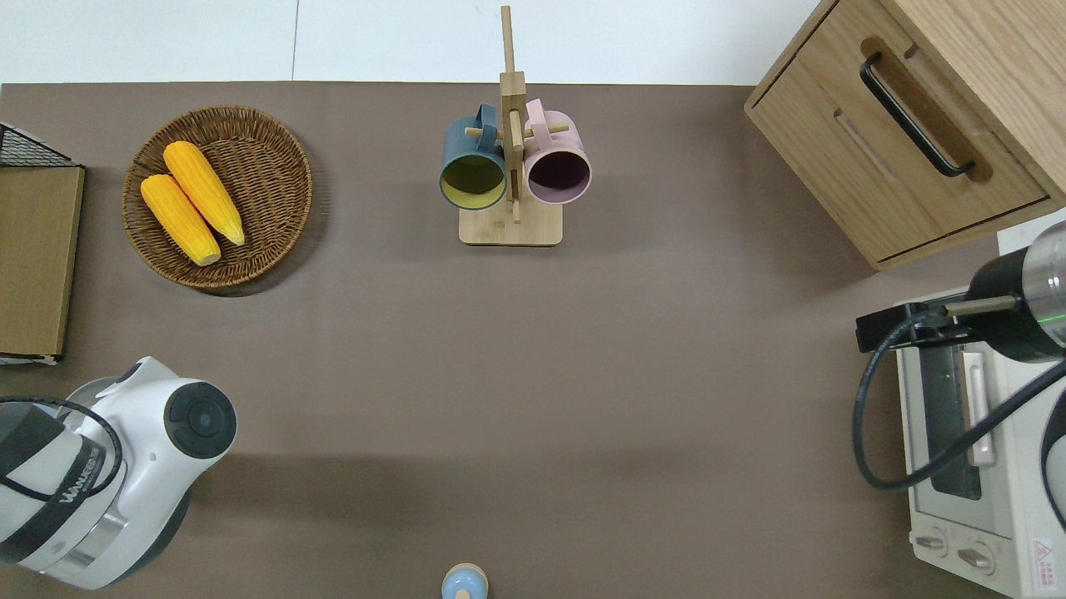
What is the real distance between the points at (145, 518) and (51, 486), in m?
0.072
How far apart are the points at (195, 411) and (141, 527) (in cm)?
9.8
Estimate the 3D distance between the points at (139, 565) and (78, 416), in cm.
16.6
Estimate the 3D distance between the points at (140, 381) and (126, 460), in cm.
13.7
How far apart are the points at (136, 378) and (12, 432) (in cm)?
18.8
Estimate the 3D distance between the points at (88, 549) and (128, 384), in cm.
19.1
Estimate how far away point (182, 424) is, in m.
0.486
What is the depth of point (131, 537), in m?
0.464
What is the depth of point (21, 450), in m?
0.417
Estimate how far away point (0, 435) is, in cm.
41.0
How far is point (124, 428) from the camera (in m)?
0.491
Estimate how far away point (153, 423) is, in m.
0.478
